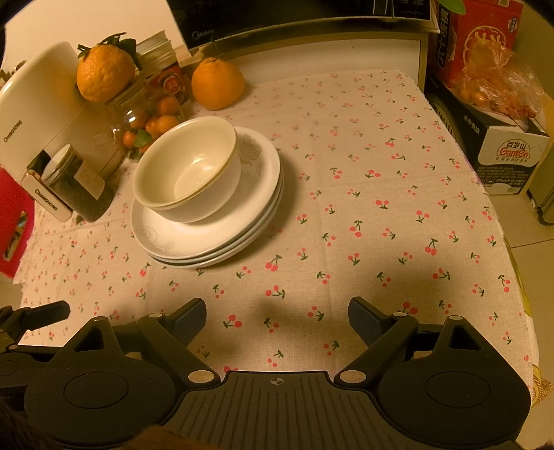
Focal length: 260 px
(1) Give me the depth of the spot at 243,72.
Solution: Somewhere near 41.9cm.
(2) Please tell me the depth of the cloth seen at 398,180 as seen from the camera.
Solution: Roughly 25.1cm from the viewpoint.
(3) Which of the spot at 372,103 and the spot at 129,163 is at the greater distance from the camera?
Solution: That would be the spot at 129,163.
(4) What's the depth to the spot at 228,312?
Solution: It's about 21.9cm away.
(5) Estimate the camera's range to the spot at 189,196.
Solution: It's about 19.8cm away.
